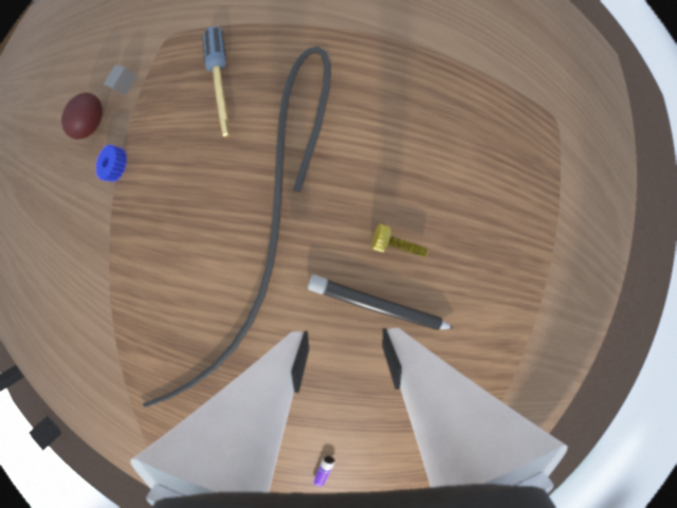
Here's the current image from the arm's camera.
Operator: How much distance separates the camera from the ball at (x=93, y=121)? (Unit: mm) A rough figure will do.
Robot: 102 mm
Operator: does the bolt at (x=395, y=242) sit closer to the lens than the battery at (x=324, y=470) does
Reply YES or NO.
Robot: YES
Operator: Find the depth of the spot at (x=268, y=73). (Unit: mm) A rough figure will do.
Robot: 124 mm
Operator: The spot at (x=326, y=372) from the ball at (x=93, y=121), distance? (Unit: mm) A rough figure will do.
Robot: 260 mm
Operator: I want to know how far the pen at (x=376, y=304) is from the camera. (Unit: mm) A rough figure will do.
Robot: 137 mm
